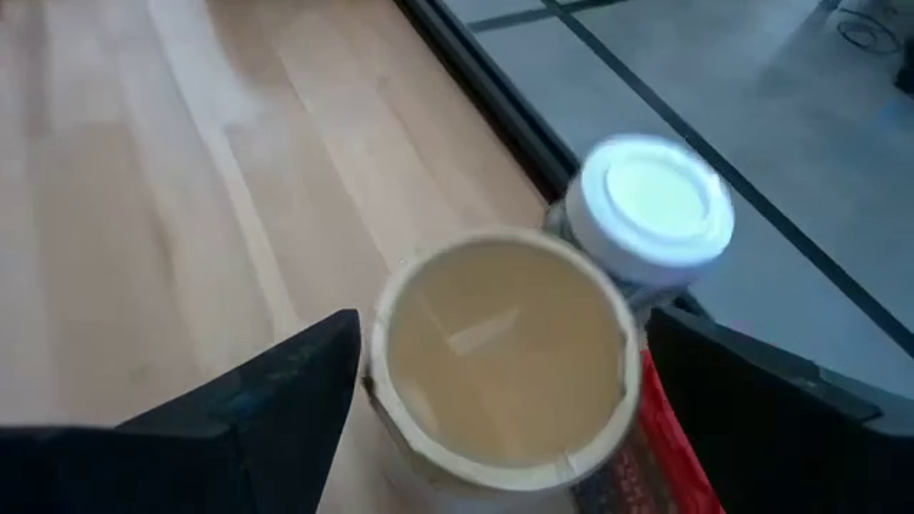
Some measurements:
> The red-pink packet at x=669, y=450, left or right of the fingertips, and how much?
right: 4.6cm
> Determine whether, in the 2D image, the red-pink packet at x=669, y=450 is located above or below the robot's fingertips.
below
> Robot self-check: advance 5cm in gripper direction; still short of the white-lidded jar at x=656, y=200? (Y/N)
N
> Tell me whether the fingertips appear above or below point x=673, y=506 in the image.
above
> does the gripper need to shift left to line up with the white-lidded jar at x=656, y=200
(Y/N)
N
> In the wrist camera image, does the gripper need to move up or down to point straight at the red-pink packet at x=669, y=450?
down
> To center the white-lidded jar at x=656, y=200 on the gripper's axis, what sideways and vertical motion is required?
right: 4.5cm, then up: 2.5cm
